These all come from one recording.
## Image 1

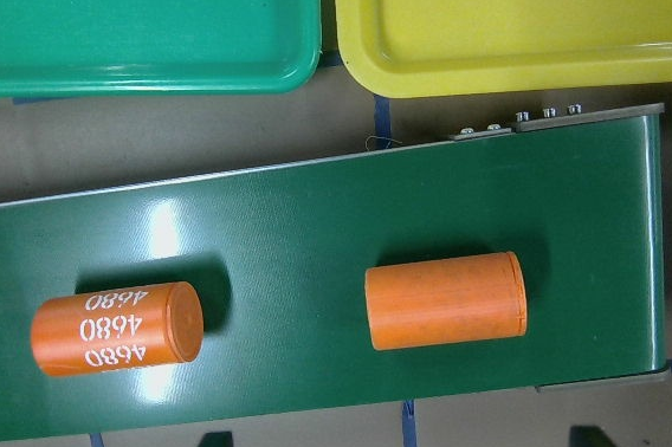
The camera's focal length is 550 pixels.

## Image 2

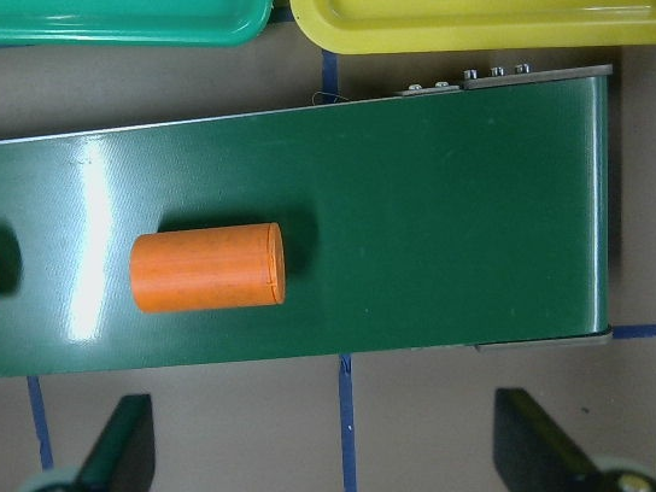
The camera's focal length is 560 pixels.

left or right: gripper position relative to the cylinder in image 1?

Right.

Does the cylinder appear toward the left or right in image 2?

Left.

